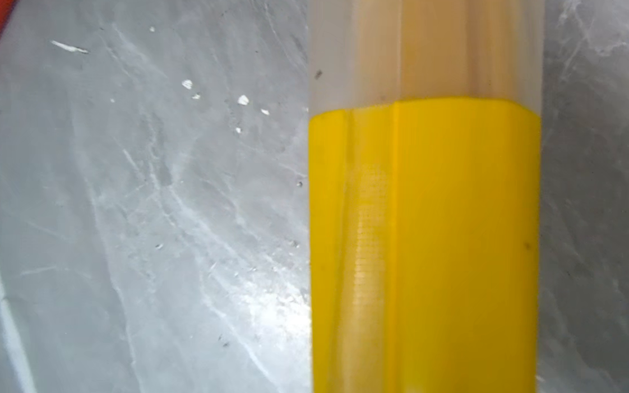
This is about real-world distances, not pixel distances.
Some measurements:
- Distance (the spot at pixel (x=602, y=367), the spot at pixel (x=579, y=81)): 103 mm.
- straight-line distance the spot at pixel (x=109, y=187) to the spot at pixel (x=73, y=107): 40 mm.
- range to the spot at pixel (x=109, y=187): 199 mm.
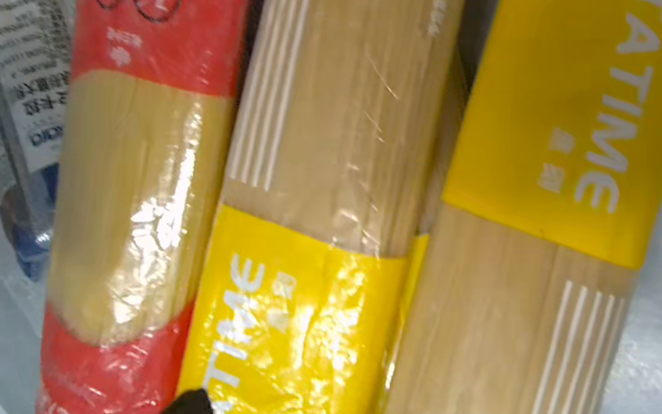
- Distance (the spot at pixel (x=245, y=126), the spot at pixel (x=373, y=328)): 92 mm.
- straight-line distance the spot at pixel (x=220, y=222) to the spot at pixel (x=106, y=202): 51 mm.
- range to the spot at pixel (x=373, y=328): 218 mm.
